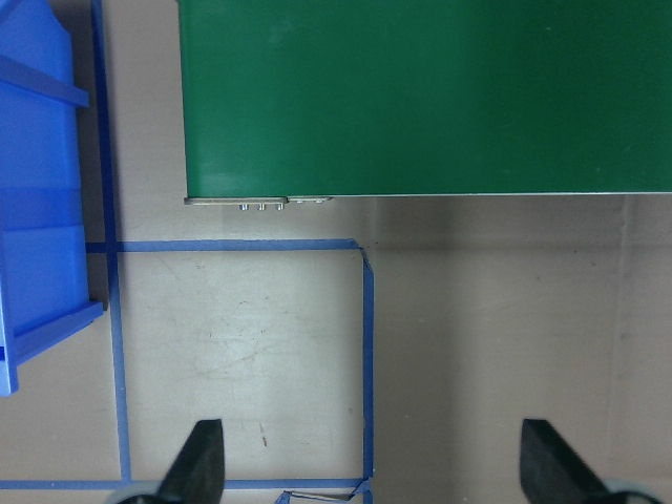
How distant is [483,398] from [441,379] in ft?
0.151

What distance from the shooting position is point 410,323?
1.529ft

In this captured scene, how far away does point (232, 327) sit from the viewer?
0.465 m

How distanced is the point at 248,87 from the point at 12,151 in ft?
0.570

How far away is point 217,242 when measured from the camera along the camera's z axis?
17.90 inches

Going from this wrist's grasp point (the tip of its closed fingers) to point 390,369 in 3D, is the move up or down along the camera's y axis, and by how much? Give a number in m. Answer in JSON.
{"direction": "down", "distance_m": 0.054}

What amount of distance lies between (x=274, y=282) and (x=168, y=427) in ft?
0.589

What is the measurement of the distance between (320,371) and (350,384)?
3.2cm

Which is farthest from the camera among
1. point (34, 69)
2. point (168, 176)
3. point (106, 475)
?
point (106, 475)

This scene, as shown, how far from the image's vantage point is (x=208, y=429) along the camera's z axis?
5.36 inches

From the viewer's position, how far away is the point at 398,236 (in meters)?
0.455

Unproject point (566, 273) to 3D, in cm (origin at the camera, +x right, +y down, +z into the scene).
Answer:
(21.5, 1.8, 46.1)

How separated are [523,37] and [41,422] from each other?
0.553 m

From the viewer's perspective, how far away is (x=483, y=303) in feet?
1.523

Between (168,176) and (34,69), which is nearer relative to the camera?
(34,69)

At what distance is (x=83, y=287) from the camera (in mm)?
445

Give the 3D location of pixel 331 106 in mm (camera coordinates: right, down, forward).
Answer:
(-6, -113, 373)

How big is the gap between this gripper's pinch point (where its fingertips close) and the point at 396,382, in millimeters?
323

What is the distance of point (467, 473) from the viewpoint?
48.6 cm

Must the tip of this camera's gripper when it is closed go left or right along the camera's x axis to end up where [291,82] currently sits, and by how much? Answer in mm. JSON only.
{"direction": "left", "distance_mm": 48}

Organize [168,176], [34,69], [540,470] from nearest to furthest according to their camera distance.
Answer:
[540,470], [34,69], [168,176]

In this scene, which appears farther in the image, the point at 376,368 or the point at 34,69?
the point at 376,368

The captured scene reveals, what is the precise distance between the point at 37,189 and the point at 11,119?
0.183ft

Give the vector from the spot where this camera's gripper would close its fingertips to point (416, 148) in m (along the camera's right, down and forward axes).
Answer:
(0.047, -0.139, 0.216)

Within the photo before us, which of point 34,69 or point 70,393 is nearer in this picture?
point 34,69

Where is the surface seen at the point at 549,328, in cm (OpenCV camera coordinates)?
(20.2, 7.1, 46.8)

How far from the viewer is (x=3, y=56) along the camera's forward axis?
0.325 meters
